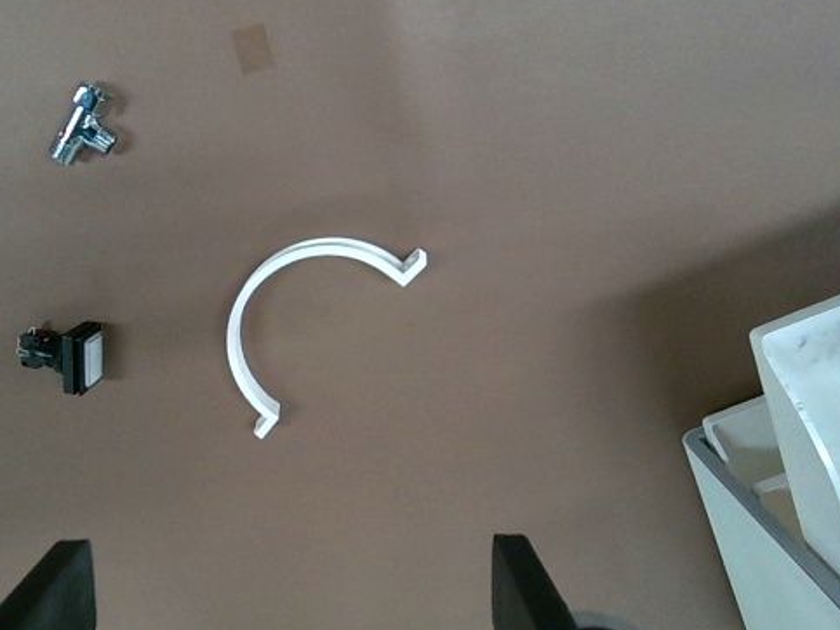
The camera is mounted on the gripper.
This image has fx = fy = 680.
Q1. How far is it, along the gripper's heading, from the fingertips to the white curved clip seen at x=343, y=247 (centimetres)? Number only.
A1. 34

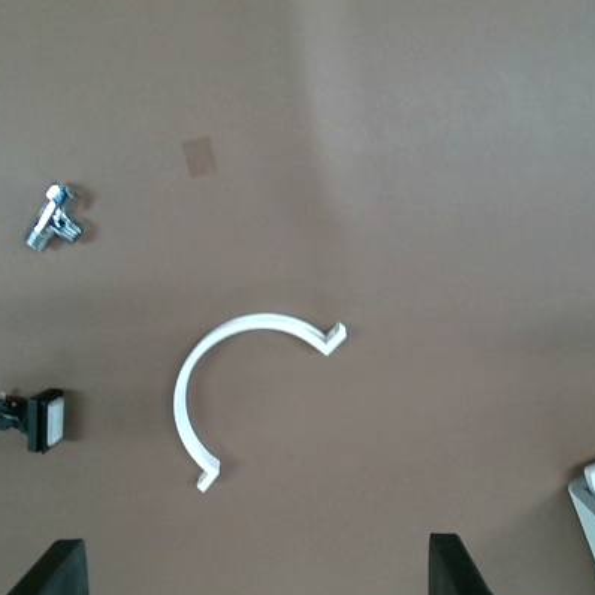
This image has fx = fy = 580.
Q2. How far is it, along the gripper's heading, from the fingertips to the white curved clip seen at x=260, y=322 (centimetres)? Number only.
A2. 35

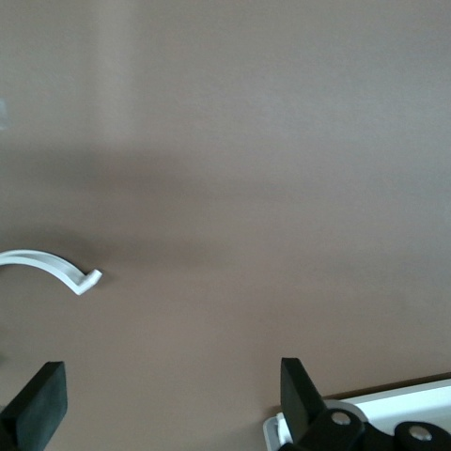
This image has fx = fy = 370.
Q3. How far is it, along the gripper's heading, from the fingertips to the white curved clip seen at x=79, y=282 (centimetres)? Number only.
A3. 22

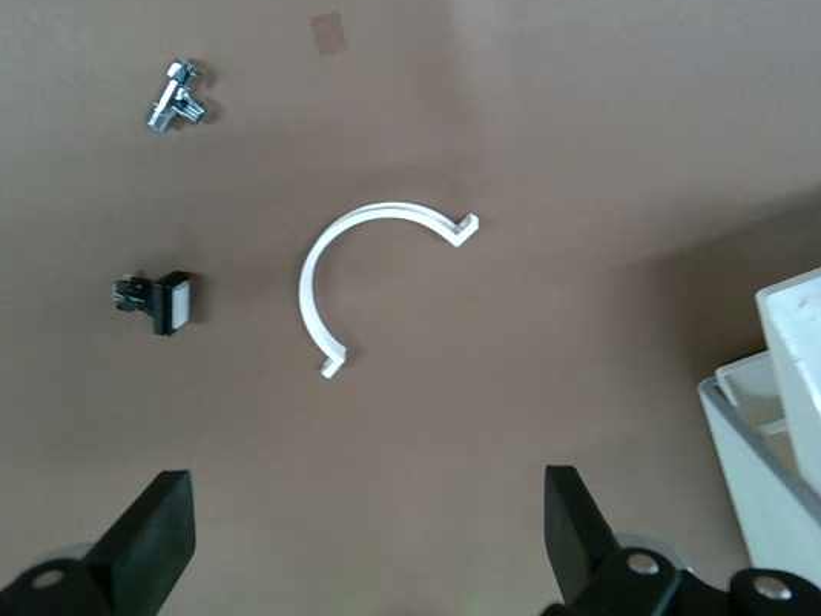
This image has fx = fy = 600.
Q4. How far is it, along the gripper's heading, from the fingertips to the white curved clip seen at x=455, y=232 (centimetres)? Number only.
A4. 35

